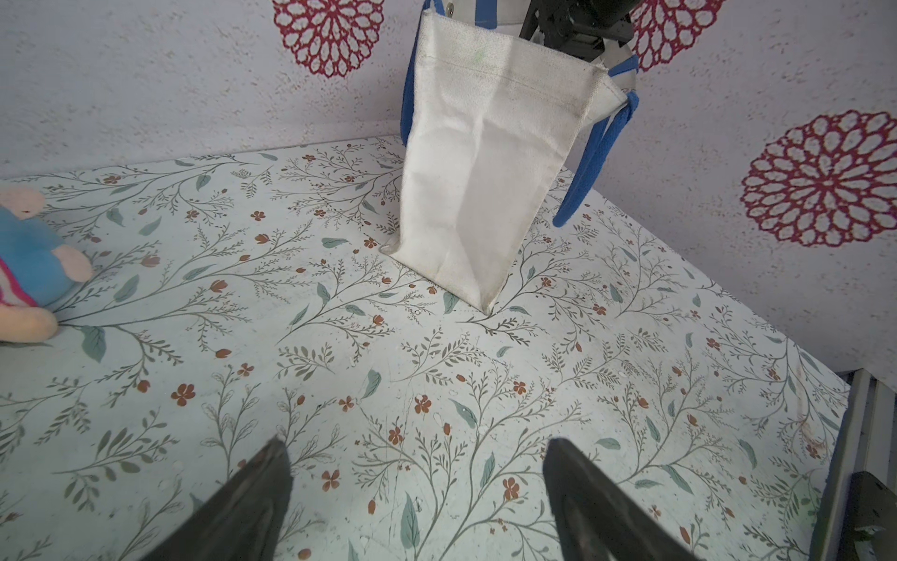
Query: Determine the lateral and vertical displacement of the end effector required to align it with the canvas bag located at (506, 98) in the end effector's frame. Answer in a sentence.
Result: It's 62 mm to the right and 94 mm up.
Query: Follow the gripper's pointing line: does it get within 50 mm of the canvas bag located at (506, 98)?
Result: No.
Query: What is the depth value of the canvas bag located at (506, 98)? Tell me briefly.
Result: Maybe 245 mm.
